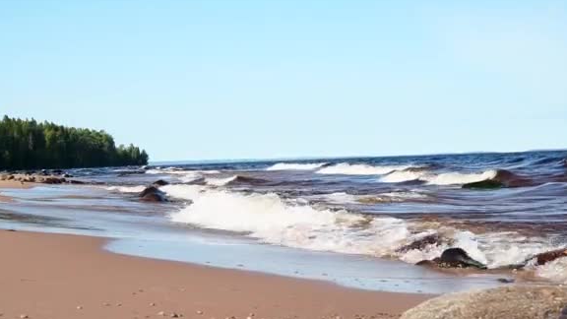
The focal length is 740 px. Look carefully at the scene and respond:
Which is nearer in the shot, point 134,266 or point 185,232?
point 134,266

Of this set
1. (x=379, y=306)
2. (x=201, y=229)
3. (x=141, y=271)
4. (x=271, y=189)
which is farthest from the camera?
(x=271, y=189)

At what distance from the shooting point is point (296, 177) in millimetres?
47813

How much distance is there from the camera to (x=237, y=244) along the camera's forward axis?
37.7ft

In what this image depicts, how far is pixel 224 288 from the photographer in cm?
698

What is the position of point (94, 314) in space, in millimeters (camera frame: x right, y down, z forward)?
(-1463, 1197, 5698)

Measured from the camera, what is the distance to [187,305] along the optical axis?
6123 millimetres

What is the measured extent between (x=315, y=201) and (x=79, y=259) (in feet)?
43.4

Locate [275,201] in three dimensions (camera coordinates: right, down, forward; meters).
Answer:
(-0.19, 0.97, 17.14)

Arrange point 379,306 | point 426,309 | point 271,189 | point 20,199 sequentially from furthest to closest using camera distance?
point 271,189, point 20,199, point 379,306, point 426,309

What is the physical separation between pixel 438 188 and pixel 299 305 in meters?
24.2

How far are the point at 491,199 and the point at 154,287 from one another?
16098mm

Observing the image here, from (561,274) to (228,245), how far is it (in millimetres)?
4900

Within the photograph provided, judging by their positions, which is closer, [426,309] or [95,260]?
[426,309]

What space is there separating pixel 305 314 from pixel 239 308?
22.1 inches

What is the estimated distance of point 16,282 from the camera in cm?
682

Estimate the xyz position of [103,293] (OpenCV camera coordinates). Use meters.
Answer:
(-1.58, 1.18, 6.50)

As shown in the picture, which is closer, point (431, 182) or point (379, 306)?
point (379, 306)

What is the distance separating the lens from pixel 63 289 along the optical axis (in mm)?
6598

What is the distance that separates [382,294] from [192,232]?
22.4 feet

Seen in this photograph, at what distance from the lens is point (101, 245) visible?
999cm

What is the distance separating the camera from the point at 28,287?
6.59 m

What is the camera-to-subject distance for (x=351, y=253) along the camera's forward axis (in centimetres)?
1056
